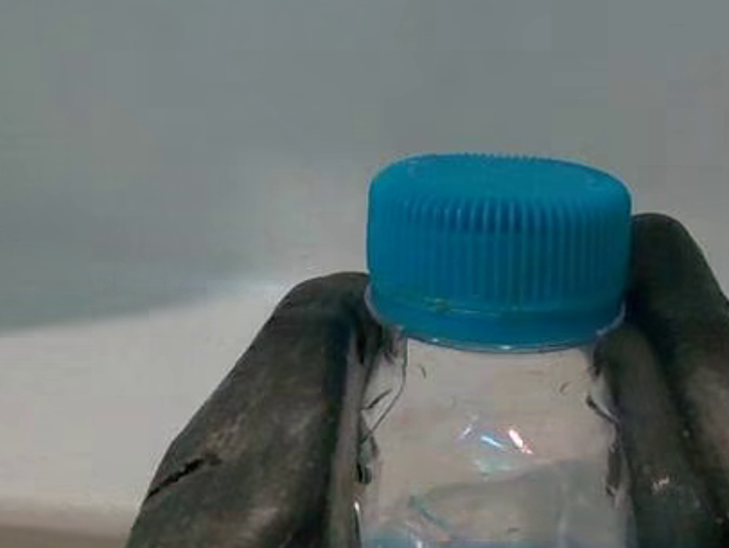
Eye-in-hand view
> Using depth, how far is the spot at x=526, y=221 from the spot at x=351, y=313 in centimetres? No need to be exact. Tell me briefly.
A string stretched from the spot at x=526, y=221 to the spot at x=351, y=313 would measure 2cm.
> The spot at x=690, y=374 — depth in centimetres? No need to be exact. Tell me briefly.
The camera sees the spot at x=690, y=374 at a depth of 6cm.
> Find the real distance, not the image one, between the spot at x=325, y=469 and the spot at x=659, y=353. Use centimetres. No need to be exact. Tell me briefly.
The spot at x=325, y=469 and the spot at x=659, y=353 are 3cm apart.
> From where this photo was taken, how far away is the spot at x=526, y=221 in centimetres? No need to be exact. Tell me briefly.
The spot at x=526, y=221 is at a depth of 7cm.
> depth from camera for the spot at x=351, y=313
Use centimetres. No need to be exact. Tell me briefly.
In camera coordinates, the spot at x=351, y=313 has a depth of 8cm.
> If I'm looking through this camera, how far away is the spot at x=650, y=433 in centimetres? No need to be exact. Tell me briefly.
Seen from the camera, the spot at x=650, y=433 lies at a depth of 7cm.
